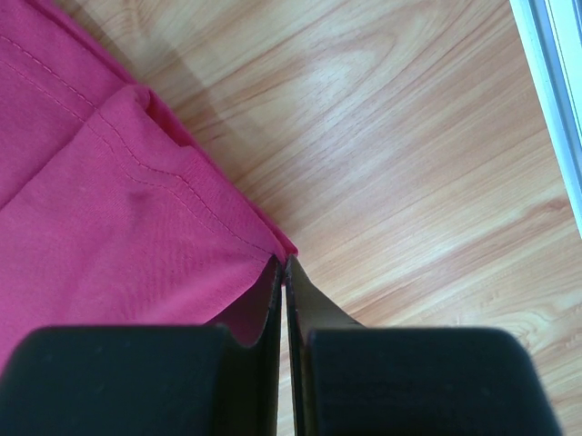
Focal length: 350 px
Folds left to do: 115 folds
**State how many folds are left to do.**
115 folds

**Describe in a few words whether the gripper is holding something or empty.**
Holding something

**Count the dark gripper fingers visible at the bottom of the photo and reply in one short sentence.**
There are two gripper fingers.

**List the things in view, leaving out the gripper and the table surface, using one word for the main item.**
Cloth

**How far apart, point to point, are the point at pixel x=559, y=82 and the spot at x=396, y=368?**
0.161 m

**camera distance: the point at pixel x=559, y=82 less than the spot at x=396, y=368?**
No

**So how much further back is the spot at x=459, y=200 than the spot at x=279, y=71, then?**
0.034 m

